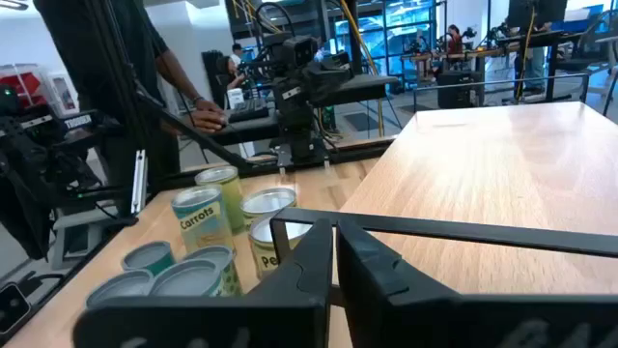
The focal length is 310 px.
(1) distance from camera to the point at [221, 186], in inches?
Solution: 18.7
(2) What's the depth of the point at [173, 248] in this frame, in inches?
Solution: 19.4
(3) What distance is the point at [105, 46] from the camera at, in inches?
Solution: 25.4
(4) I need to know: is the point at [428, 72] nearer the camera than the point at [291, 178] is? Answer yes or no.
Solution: no
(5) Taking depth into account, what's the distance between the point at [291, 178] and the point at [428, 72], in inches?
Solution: 187.1
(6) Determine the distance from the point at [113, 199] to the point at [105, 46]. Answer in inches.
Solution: 14.1
